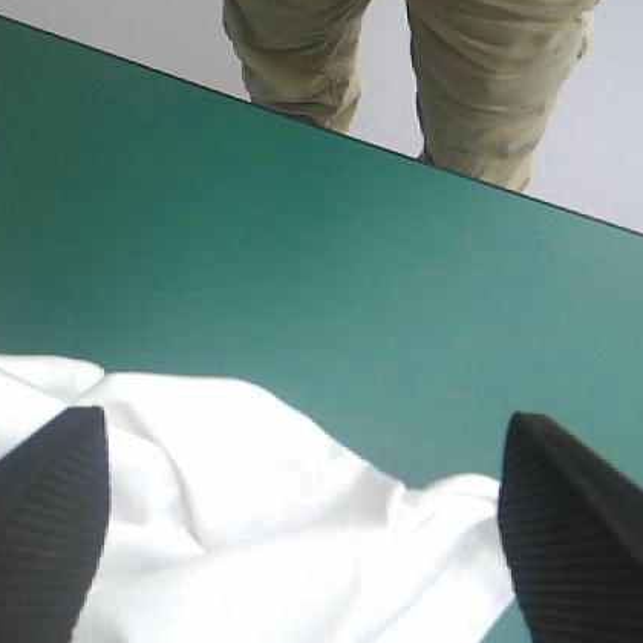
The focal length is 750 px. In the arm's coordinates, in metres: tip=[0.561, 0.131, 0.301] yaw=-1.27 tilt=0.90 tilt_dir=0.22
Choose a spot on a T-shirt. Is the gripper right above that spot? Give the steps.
T-shirt: at (241, 547)
Going straight down, the gripper lands at: (244, 603)
Gap right in the picture ≈ -0.003 m
Gap up in the picture ≈ 0.019 m
Picture right, in the arm's axes = (cos(yaw), sin(yaw)) = (cos(-1.27), sin(-1.27)) = (0.296, -0.955)
Picture up, in the arm's axes = (-sin(yaw), cos(yaw)) = (0.955, 0.296)
Move = gap right × picture right + gap up × picture up = -0.003 × (0.296, -0.955) + 0.019 × (0.955, 0.296) = (0.017, 0.008) m
New position = tip + move = (0.561, 0.131) + (0.017, 0.008) = (0.578, 0.139) m
Distance to move = √(0.017² + 0.008²) = 0.019 m
Lined up (within 0.02 m)? 0.019 < 0.02, so yes
